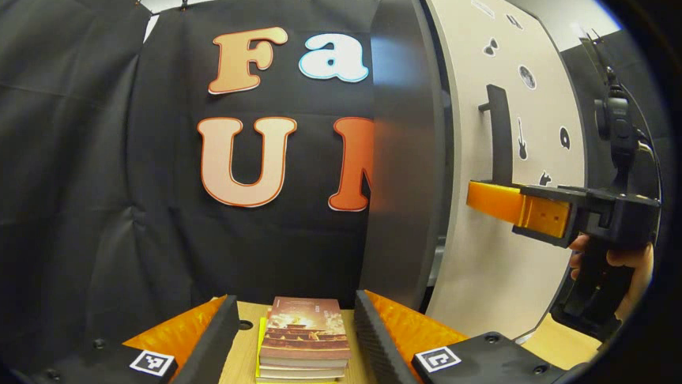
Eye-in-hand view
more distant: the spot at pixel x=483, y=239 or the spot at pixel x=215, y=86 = The spot at pixel x=215, y=86.
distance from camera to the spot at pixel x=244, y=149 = 71.5 cm.
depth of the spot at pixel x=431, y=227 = 30.7 cm.
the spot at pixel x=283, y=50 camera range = 72.2 cm.
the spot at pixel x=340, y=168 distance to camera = 73.2 cm.
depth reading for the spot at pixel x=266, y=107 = 71.8 cm.
